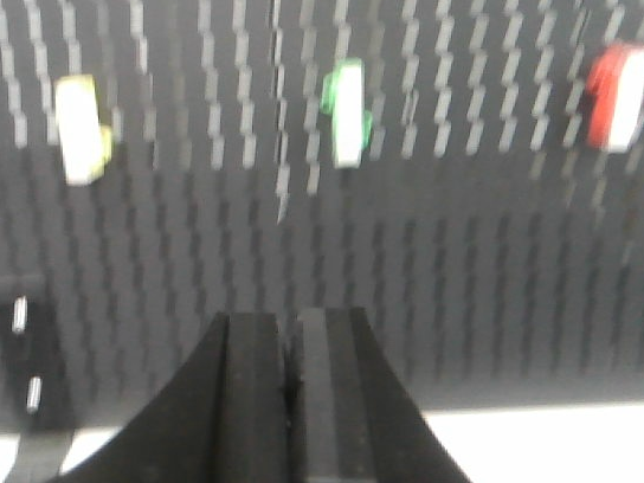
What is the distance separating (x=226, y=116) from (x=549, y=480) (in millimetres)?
261

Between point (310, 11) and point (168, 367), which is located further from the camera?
point (168, 367)

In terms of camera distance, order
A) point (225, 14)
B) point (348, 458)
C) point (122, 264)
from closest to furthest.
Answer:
point (348, 458)
point (225, 14)
point (122, 264)

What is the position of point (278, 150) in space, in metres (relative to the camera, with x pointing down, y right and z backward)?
(-0.046, -0.022, -0.293)

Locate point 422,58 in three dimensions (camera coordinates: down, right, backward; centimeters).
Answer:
(-8.9, 4.9, -28.3)

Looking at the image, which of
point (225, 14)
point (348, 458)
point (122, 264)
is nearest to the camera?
point (348, 458)

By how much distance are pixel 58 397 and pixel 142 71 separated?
0.617ft

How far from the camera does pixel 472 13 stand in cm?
27.8

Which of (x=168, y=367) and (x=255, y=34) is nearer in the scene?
(x=255, y=34)

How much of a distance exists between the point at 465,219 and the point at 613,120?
8.2 cm

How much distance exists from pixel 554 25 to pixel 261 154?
0.155m

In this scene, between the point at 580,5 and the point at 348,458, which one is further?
the point at 580,5

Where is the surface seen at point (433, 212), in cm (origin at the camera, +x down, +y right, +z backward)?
(-1.5, 5.8, -30.9)

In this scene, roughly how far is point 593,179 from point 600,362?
0.107 metres

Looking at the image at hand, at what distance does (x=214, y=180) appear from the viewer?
296 mm

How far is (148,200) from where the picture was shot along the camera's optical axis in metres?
0.297

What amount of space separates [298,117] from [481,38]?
0.313 feet

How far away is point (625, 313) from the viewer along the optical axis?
0.336 meters

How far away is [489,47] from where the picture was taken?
0.933ft

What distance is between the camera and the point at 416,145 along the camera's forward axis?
0.971 feet

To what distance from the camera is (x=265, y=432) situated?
83mm

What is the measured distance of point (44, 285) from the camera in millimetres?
308

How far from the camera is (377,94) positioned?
0.942ft
